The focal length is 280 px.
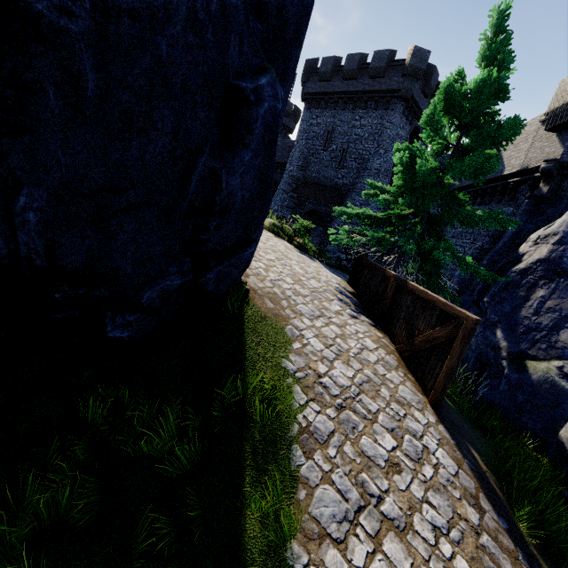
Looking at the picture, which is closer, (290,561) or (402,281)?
(290,561)

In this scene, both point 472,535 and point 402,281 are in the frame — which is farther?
point 402,281

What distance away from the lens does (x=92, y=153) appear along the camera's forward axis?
7.34ft

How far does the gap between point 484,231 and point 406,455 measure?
15443 millimetres

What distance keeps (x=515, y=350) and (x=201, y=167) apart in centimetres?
999

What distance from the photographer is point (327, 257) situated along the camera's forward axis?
51.4 ft

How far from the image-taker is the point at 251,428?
4094 millimetres

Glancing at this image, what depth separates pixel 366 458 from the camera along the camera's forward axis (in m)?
4.11

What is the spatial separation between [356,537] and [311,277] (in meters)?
6.89

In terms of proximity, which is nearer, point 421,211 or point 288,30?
point 288,30

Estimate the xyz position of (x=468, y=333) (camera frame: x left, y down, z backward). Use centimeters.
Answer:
(-331, 88, -510)

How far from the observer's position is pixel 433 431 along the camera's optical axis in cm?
490

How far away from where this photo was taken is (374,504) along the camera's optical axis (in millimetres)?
3621

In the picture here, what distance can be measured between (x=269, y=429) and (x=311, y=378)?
124cm

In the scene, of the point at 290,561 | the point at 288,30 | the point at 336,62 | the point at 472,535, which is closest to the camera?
the point at 290,561

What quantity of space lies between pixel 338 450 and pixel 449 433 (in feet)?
7.89

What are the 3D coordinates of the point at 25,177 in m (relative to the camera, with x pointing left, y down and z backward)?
(1.90, -0.79, -2.09)

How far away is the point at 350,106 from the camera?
25047mm

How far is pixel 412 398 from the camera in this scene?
548cm

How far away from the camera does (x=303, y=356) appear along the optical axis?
5.47 m

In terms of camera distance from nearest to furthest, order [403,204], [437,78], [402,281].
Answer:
[402,281] → [403,204] → [437,78]

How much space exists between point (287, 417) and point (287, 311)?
2599 mm

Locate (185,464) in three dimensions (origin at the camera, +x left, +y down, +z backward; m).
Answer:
(1.26, 2.32, -3.64)
